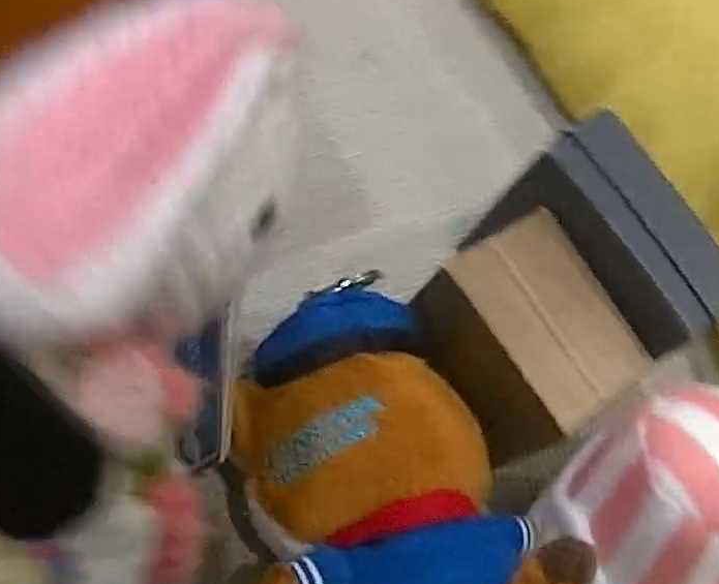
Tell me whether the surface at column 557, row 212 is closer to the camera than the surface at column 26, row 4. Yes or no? no
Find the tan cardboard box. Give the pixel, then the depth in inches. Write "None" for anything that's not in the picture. column 534, row 339, 8.4 in
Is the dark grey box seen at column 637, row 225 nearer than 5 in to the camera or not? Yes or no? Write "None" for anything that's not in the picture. no
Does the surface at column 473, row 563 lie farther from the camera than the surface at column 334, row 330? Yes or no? no
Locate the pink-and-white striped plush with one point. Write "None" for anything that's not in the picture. column 679, row 515
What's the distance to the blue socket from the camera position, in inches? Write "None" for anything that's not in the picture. None
